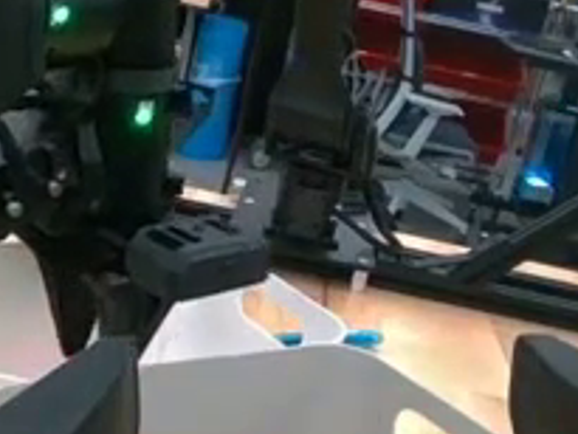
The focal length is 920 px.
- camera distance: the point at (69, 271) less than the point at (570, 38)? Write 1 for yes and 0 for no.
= 1
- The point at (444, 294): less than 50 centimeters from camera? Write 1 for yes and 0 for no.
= 0
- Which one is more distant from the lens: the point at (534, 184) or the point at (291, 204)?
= point at (534, 184)
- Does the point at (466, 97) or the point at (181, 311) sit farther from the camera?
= point at (466, 97)
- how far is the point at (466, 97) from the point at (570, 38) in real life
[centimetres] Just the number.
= 50.2
